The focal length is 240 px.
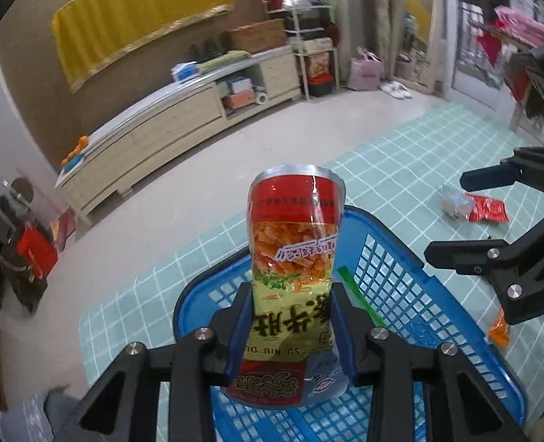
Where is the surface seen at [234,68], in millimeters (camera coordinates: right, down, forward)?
(-228, -875, 1164)

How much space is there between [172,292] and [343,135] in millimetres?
1173

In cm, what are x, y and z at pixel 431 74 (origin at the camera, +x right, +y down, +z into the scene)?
(119.6, -114.5, 127.3)

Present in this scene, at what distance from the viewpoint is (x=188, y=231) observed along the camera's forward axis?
992mm

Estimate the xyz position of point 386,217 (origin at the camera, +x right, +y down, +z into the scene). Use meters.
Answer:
(0.161, -0.006, 0.311)

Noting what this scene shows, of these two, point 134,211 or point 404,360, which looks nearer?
point 404,360

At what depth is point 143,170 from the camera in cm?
124.6

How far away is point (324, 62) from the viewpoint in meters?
1.37

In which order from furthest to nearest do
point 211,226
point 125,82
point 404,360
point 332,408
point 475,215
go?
1. point 125,82
2. point 211,226
3. point 475,215
4. point 332,408
5. point 404,360

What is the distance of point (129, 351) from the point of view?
0.207ft

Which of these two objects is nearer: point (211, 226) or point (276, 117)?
point (211, 226)

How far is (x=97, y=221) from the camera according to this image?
1210 millimetres

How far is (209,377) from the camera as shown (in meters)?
0.06

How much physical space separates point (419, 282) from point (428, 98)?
1917mm

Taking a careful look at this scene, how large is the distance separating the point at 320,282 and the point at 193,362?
0.07 meters

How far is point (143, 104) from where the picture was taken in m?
1.11

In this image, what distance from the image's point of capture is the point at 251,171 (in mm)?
1142

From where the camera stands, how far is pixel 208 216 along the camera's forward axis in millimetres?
1018

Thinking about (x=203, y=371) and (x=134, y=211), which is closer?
(x=203, y=371)

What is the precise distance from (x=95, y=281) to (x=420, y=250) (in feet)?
4.27

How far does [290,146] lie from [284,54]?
2.233 ft

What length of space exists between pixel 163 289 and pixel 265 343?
267 mm

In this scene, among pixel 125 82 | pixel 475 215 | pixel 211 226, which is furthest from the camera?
pixel 125 82
